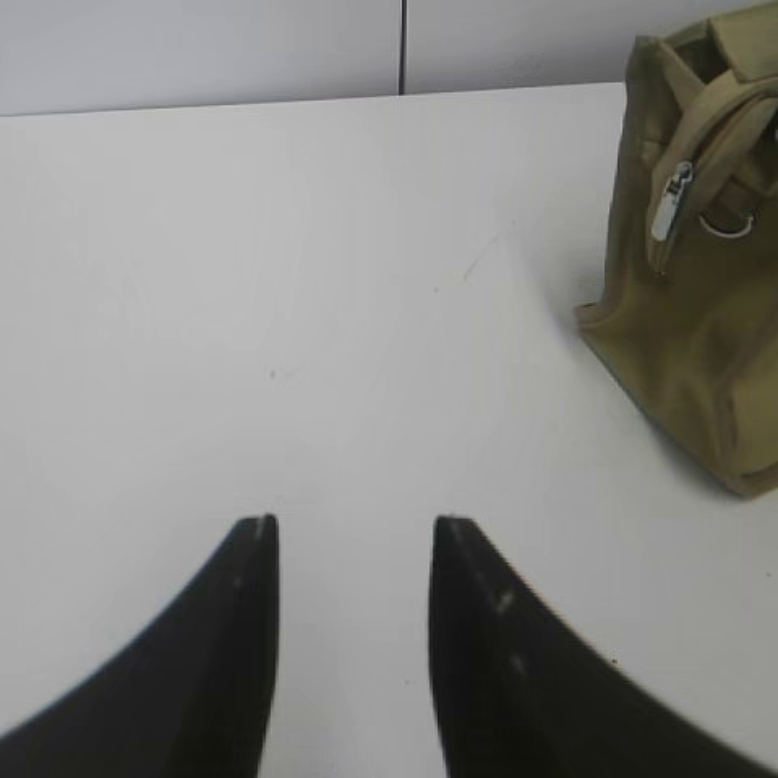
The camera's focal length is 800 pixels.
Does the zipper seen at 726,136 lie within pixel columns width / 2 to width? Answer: yes
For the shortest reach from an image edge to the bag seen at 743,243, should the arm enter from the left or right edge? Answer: right
